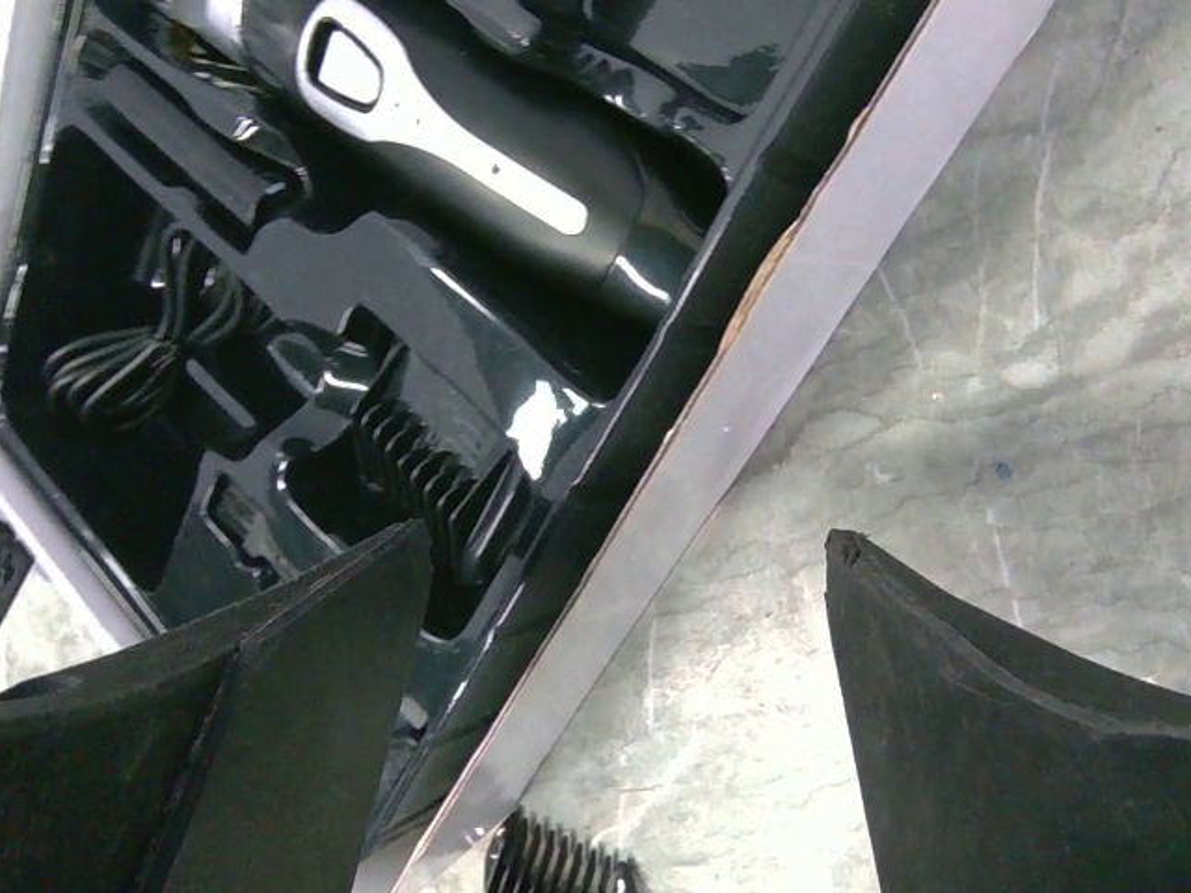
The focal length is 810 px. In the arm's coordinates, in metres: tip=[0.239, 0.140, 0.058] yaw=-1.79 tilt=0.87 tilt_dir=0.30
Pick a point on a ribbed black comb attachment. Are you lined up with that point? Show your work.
Ribbed black comb attachment: pixel (542, 860)
Going straight down, the gripper lands at: (700, 512)
Offset right in the image ≈ -0.058 m
Offset up in the image ≈ -0.113 m
Image right, in the arm's axes = (cos(yaw), sin(yaw)) = (cos(-1.79), sin(-1.79)) = (-0.217, -0.976)
Image up, in the arm's axes = (-sin(yaw), cos(yaw)) = (0.976, -0.217)
Move = offset right × image right + offset up × image up = -0.058 × (-0.217, -0.976) + (-0.113) × (0.976, -0.217) = (-0.098, 0.081) m
Goal = tip + move = (0.239, 0.140) + (-0.098, 0.081) = (0.141, 0.221) m
Distance to move = √((-0.098)² + 0.081²) = 0.127 m
Lined up (within 0.02 m)? 0.127 ≥ 0.02, so no
